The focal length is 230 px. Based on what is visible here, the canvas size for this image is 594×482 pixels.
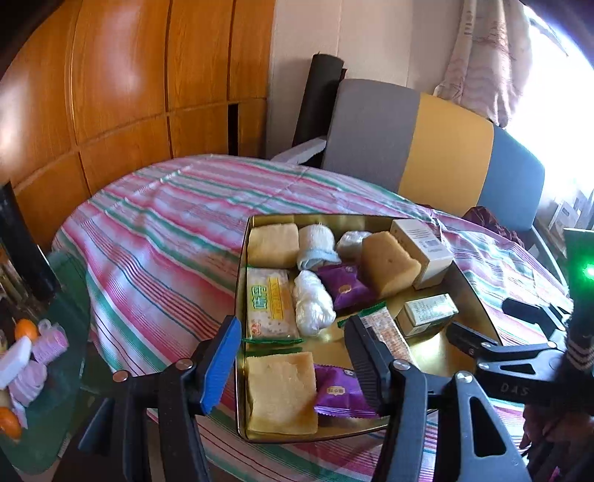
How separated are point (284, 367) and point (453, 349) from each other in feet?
0.69

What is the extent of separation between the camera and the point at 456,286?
0.25 metres

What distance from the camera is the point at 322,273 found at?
0.27 m

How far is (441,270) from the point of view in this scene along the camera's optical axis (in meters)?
0.26

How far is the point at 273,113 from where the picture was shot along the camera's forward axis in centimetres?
120.8

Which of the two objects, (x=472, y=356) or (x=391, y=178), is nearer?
(x=472, y=356)

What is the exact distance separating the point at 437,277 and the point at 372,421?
0.20 m

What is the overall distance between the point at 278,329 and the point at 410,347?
15.1cm

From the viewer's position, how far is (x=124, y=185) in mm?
501

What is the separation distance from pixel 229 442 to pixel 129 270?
26.4 centimetres

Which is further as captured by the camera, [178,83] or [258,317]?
[178,83]

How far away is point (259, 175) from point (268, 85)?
3.371 feet

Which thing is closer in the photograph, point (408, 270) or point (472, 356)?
point (472, 356)

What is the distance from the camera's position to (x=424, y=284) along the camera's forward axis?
0.27 metres

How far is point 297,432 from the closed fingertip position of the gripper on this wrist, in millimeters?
96

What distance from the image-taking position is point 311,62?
2.811 feet

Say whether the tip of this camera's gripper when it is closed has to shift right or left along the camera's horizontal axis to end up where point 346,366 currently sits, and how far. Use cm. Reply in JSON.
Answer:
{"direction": "right", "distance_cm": 5.6}

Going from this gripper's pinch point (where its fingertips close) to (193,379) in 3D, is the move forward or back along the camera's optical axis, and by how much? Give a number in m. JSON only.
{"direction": "back", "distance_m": 0.062}

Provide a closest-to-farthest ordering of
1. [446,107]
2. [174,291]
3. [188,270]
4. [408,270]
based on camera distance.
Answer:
[408,270] → [174,291] → [188,270] → [446,107]

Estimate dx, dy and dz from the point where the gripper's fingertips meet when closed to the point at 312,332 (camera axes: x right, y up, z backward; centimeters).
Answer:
(1.9, -3.7, -8.3)

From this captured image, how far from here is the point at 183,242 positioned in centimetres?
33.2

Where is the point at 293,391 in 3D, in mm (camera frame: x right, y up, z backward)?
(1, -103, -155)

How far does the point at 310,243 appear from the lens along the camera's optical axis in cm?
28.1

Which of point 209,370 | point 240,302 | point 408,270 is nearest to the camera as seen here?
point 209,370

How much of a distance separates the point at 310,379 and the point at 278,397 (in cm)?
3.0

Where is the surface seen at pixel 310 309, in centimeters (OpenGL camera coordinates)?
(1.8, -4.9, -21.7)

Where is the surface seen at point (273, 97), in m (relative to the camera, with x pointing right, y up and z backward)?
(-0.118, 0.997, -1.148)
